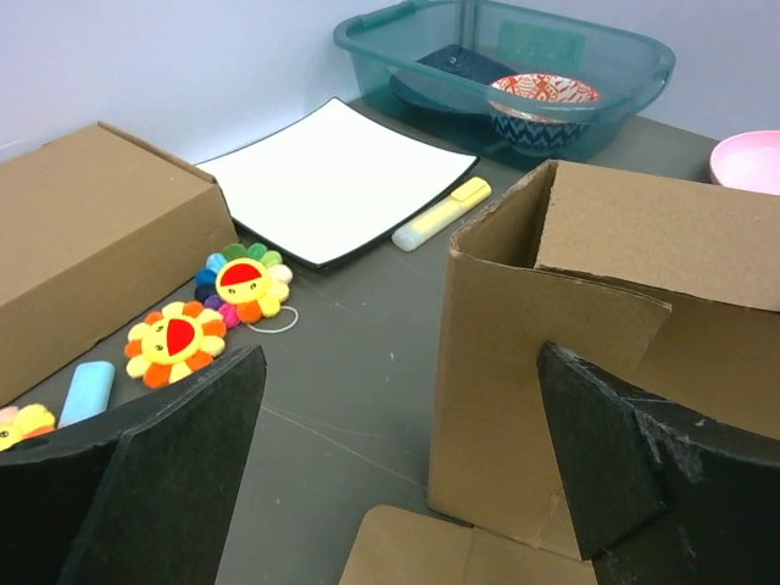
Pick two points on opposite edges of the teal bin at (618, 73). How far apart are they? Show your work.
Actual span ~ 32.8 cm
Edge pixels: (340, 47), (635, 113)
Span in pixels = sqrt((635 - 340)**2 + (113 - 47)**2) = 302 px
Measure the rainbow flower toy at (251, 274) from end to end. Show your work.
Actual span ~ 6.2 cm
Edge pixels: (220, 311), (273, 251)
Span in pixels = sqrt((273 - 220)**2 + (311 - 251)**2) = 80 px
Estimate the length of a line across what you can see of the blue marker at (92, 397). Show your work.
Actual span ~ 2.5 cm
Edge pixels: (69, 390), (108, 402)
Span in pixels = sqrt((108 - 69)**2 + (402 - 390)**2) = 41 px
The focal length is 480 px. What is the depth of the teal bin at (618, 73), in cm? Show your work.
Distance from the camera = focal length * actual span / span in pixels = 480 * 32.8 / 302 = 52.1 cm
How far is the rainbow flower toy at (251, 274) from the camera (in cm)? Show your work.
Distance from the camera = focal length * actual span / span in pixels = 480 * 6.2 / 80 = 37.2 cm
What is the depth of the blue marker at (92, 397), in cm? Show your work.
Distance from the camera = focal length * actual span / span in pixels = 480 * 2.5 / 41 = 29.3 cm
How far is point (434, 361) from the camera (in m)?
0.33
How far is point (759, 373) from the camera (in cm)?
13.5
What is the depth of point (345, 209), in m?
0.43
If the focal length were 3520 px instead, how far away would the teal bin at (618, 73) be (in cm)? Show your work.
Distance from the camera = focal length * actual span / span in pixels = 3520 * 32.8 / 302 = 382.3 cm
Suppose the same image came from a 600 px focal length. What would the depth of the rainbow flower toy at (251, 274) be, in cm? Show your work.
Distance from the camera = focal length * actual span / span in pixels = 600 * 6.2 / 80 = 46.5 cm
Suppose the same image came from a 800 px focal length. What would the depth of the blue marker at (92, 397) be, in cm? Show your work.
Distance from the camera = focal length * actual span / span in pixels = 800 * 2.5 / 41 = 48.8 cm
